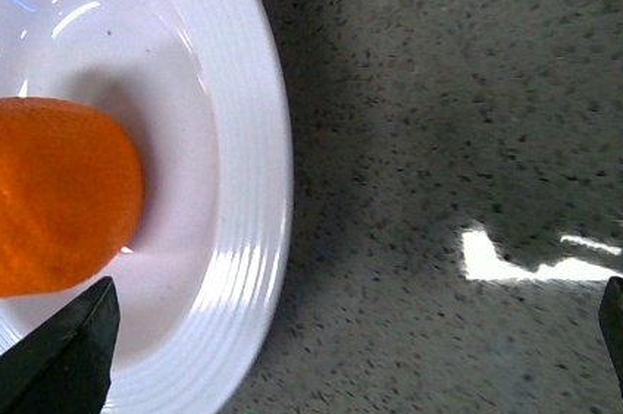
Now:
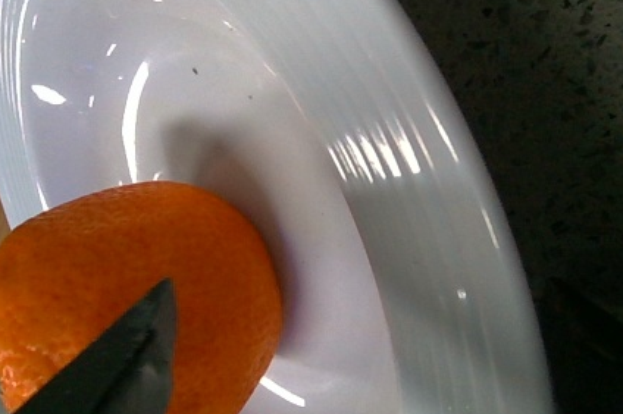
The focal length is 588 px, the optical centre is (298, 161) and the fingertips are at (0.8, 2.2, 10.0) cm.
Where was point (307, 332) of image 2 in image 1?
[160, 220]
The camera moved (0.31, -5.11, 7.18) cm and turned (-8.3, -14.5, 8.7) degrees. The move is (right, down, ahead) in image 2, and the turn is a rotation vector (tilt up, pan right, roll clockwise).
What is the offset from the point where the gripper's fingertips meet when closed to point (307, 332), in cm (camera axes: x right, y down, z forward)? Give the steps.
Match in image 1: (160, 220)
Lens distortion: small
With the camera's turn undone = (160, 220) rotated by (8.3, 14.5, -8.7) degrees = (315, 143)
Disparity in y = 143 − 332 = -189 px
Pixels from centre = 143 − 161 = -18 px
Depth = (focal length × move down − pixels from centre × move ahead) / disparity = (588 × (-5.11) − (-18) × 7.18) / (-189) = (-3004.68 − (-129.24)) / (-189) = -2875.44 / (-189) = 15.2 cm
Right of the camera = (x − centre x) × depth / focal length = (307 − 298) × 15.2 / 588 = 0.2 cm
Down from the camera = (y − centre y) × depth / focal length = (332 − 161) × 15.2 / 588 = 4.4 cm
Offset = (right, down, depth) − fingertips = (0.2, 4.4, 15.2) − (0.8, 2.2, 10.0) = (-0.6, 2.2, 5.2) cm
Is that point where the fingertips would close? no
